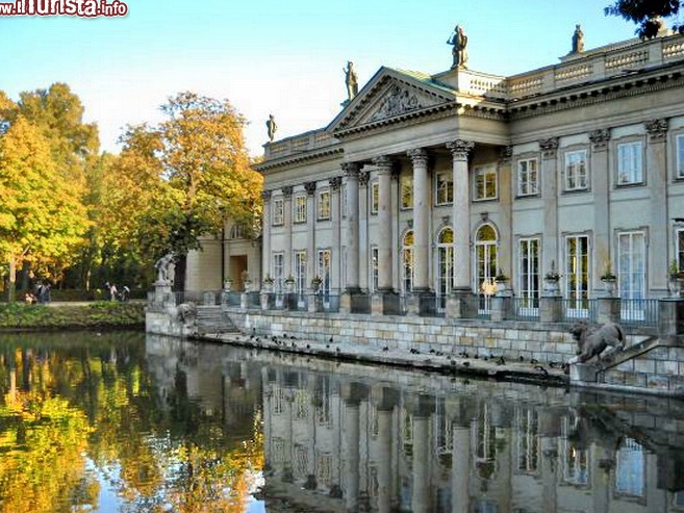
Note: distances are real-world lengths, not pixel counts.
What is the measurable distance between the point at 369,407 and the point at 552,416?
3747 millimetres

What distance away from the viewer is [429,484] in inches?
416

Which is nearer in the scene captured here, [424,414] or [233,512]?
[233,512]

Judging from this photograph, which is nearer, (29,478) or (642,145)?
(29,478)

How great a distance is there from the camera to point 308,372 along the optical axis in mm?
23878

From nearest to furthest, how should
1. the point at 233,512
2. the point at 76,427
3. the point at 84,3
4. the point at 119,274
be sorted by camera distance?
the point at 233,512 → the point at 76,427 → the point at 84,3 → the point at 119,274

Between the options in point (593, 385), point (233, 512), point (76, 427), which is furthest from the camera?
point (593, 385)

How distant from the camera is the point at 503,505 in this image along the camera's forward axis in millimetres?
9597

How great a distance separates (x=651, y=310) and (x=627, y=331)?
209 centimetres

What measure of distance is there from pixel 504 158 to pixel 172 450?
1896 cm

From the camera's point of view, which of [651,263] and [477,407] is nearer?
[477,407]

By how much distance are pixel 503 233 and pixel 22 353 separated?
725 inches

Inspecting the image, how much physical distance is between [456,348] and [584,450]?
12886 mm

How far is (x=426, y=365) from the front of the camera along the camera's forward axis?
944 inches

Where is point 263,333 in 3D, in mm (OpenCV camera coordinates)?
(-3415, 3371, 35658)

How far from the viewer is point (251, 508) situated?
9716 mm

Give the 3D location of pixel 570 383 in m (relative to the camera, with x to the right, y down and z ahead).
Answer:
(5.48, 3.06, 19.56)

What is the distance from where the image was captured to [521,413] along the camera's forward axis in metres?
15.8

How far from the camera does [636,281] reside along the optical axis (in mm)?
24570

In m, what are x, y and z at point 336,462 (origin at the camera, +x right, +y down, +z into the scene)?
(-0.08, 3.07, 12.11)

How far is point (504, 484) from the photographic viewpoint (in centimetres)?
1053

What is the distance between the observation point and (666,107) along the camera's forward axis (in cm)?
2377

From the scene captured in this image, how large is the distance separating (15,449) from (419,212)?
18172 millimetres
